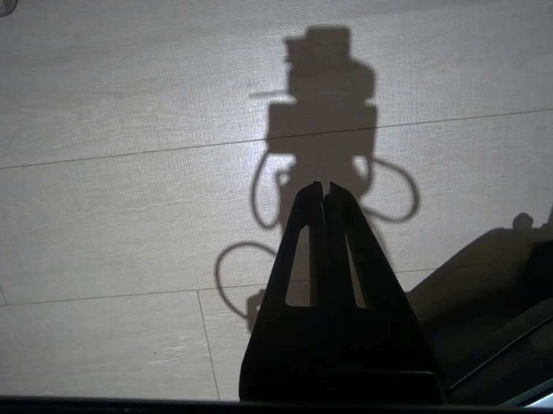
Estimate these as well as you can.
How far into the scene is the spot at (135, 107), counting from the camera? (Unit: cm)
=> 47.0 cm
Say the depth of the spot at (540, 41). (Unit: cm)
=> 41.9 cm
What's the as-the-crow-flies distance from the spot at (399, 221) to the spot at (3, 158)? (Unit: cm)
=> 52.7 cm
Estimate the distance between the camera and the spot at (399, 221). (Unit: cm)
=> 48.7 cm
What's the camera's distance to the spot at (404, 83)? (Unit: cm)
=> 44.2 cm
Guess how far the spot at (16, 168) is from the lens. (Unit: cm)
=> 50.4 cm
